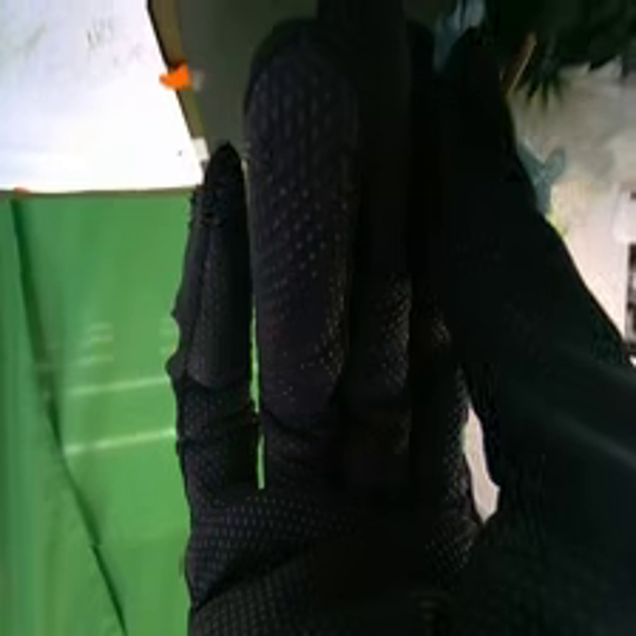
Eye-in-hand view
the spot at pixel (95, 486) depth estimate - 112.7 cm
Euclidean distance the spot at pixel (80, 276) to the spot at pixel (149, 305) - 21.7 cm
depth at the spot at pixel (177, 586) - 122.7 cm
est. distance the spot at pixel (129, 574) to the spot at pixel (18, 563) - 33.0 cm
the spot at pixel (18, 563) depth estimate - 107.1 cm
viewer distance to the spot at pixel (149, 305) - 113.2 cm
